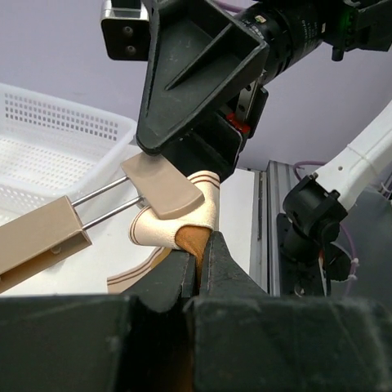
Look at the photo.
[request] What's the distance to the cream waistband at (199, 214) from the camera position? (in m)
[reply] 0.126 meters
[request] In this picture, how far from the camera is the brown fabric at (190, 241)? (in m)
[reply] 0.115 meters
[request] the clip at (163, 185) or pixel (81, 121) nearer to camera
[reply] the clip at (163, 185)
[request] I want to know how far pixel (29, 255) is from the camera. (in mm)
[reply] 131 millimeters
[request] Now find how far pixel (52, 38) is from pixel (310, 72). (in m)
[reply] 0.549 meters
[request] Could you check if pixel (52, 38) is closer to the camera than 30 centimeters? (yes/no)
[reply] no
